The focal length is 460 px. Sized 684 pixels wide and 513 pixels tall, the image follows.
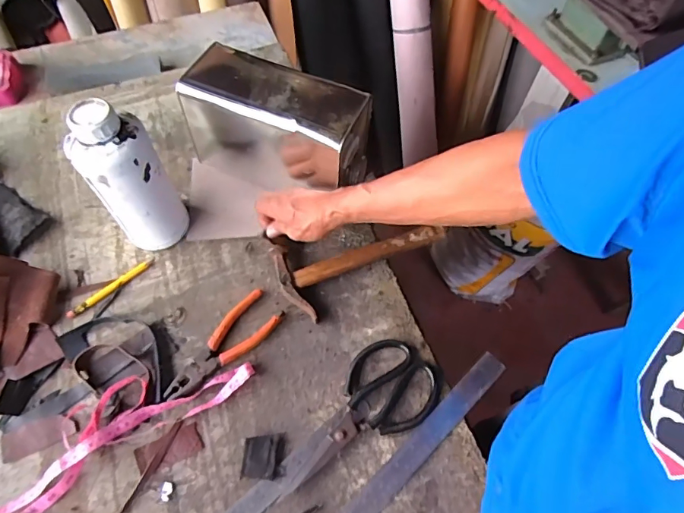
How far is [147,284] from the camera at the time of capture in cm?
62.8

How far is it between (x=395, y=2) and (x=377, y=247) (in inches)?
36.26

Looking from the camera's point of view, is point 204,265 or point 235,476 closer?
point 235,476

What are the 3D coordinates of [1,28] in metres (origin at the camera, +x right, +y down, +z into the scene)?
(-1.034, -0.695, 1.401)

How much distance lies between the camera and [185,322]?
59.8 cm

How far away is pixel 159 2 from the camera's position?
133.8 cm

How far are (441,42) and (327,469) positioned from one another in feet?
5.188

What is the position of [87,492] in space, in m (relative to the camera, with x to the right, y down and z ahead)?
(-0.275, 0.256, 0.498)

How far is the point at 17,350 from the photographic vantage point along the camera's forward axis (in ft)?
1.904

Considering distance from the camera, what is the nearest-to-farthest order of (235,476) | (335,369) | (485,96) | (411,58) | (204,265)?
(235,476)
(335,369)
(204,265)
(411,58)
(485,96)

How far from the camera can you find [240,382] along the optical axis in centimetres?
54.3

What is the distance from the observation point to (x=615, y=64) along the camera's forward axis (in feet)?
3.070

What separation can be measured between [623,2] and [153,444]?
926 mm

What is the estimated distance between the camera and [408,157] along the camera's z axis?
156.1cm

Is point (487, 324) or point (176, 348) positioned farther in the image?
point (487, 324)

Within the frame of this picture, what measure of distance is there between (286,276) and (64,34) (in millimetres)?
1421

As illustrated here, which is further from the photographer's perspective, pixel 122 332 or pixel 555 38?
pixel 555 38

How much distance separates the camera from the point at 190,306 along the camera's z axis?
23.99 inches

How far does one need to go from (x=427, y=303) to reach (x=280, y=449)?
1.063 meters

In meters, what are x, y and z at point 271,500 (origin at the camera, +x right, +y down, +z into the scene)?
(-0.075, 0.261, 0.492)

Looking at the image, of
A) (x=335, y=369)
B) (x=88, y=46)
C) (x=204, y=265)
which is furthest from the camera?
(x=88, y=46)

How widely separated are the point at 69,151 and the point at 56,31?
1316 mm

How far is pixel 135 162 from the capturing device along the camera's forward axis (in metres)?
0.513
